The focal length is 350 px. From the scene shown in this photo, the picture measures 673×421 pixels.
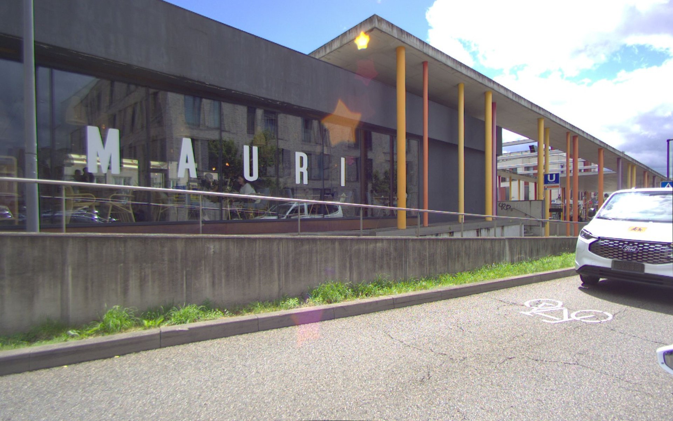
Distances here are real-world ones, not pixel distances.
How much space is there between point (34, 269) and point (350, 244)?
13.1 feet

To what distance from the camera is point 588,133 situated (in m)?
23.7

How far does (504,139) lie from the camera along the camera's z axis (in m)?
25.4

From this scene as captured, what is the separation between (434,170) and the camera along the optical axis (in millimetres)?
14105

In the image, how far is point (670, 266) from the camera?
5477mm

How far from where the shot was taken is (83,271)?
3811 mm

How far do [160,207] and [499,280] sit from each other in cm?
844

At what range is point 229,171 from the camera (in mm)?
18942

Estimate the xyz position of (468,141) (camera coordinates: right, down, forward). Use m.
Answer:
(5.78, -3.07, 15.45)

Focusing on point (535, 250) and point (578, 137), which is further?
point (578, 137)

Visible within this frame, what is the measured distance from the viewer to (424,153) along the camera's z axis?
12007 mm

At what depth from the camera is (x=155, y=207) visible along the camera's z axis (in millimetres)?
9184

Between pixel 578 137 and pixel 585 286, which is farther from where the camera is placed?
pixel 578 137

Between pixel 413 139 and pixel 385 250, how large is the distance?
7939 mm

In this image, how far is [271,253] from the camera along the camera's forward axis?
4.97 meters

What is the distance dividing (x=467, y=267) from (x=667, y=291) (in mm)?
3406

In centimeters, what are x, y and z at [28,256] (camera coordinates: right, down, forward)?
(-324, 44, 360)

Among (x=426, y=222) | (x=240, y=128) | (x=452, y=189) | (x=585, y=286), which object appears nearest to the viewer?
(x=585, y=286)

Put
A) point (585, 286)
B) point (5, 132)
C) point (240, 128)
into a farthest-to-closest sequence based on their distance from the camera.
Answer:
point (240, 128) → point (5, 132) → point (585, 286)

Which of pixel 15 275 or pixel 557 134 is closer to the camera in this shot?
pixel 15 275

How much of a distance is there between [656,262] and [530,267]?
7.38 ft

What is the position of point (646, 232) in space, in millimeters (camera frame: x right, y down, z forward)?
(5563, 343, 6244)

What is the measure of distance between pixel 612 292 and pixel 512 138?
21618 millimetres
